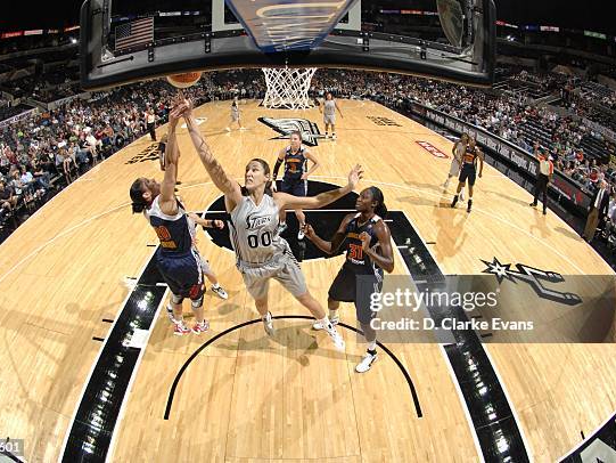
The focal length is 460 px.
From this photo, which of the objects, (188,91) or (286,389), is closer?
(286,389)

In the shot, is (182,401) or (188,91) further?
(188,91)

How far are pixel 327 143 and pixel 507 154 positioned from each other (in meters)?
5.90

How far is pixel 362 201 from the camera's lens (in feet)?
14.9

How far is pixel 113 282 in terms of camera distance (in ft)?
24.0

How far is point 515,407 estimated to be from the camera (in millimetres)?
5069

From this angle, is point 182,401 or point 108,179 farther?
point 108,179

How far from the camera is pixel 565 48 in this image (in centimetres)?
3014

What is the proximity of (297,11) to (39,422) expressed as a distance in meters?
4.72

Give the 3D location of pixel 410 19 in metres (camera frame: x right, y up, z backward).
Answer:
(7.75, 16.01, -35.07)

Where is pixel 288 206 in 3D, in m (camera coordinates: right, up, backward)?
(-0.19, 0.24, -4.55)

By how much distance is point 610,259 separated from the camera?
8560 millimetres

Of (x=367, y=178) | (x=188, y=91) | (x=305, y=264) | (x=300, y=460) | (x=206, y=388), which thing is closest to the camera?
(x=300, y=460)

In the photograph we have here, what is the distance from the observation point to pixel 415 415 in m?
4.90

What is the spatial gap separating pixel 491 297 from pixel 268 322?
12.1 ft

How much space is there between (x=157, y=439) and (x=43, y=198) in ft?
28.8

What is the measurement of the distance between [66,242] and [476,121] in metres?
17.4

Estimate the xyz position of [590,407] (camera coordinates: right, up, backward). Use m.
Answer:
(3.06, -1.91, -5.08)

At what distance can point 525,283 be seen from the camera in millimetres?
7433

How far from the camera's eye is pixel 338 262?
25.9ft

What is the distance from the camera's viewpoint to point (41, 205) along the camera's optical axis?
35.2 feet

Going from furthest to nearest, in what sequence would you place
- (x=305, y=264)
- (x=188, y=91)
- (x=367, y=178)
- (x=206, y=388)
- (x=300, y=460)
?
(x=188, y=91) > (x=367, y=178) > (x=305, y=264) > (x=206, y=388) > (x=300, y=460)

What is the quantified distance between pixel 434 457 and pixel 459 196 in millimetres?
7666
